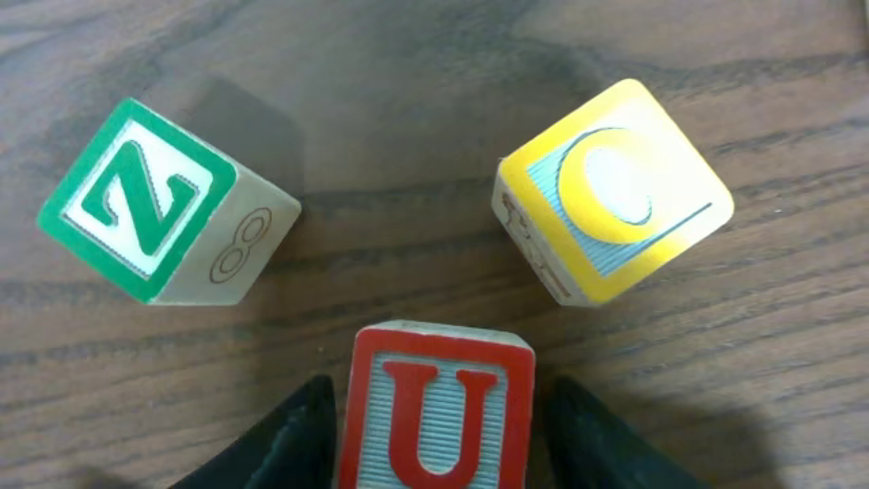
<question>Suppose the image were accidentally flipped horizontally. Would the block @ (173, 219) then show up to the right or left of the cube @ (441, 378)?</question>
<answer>right</answer>
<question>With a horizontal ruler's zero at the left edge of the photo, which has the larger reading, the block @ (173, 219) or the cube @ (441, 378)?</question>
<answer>the cube</answer>
